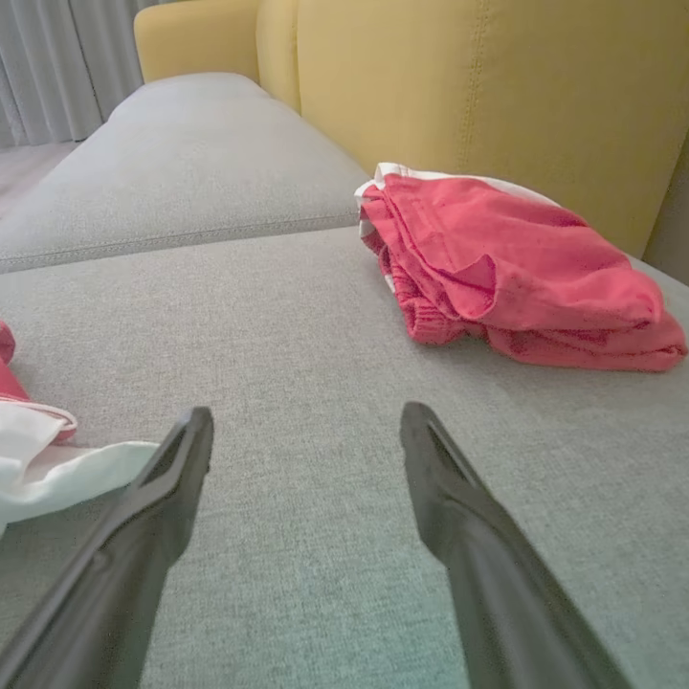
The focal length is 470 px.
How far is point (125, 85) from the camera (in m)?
3.073
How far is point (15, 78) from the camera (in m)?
2.933
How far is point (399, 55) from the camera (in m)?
0.603
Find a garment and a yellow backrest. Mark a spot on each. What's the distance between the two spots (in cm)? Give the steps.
Garment: at (505, 274), depth ≈ 19.8 cm
Yellow backrest: at (531, 92), depth ≈ 47.8 cm
Difference in the image plane ≈ 29.7 cm
Depth difference = 47.8 − 19.8 = 28.0 cm
Total distance = √(difference in the image plane² + depth difference²) = √(29.7² + 28.0²) = 40.8 cm
